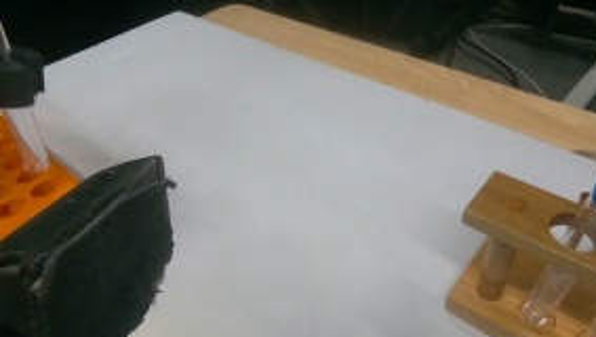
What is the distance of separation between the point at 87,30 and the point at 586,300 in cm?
121.2

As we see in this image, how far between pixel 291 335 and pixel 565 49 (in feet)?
6.175

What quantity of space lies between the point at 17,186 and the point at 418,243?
0.866 ft

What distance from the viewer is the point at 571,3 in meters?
1.867

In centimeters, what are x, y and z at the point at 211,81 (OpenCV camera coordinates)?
(-9.0, -9.4, 49.6)

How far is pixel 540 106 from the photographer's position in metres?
0.431

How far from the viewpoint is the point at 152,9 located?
1302mm

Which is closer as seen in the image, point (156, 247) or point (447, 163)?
point (156, 247)

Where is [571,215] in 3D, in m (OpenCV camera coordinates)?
(0.124, 0.022, 0.196)

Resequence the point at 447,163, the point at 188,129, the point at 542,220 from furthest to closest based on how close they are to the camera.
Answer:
the point at 188,129, the point at 447,163, the point at 542,220

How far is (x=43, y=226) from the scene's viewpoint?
0.066 metres

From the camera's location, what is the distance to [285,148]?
39.3 cm

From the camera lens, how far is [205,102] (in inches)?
18.24

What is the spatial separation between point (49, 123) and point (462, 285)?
0.407m

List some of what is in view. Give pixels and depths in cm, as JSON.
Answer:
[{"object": "tube", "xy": [26, 135], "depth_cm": 28.9}, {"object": "wooden rack", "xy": [533, 222], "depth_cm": 19.5}]

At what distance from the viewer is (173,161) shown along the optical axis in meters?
0.399

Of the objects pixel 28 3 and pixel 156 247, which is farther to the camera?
pixel 28 3

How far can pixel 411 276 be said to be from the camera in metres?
0.282
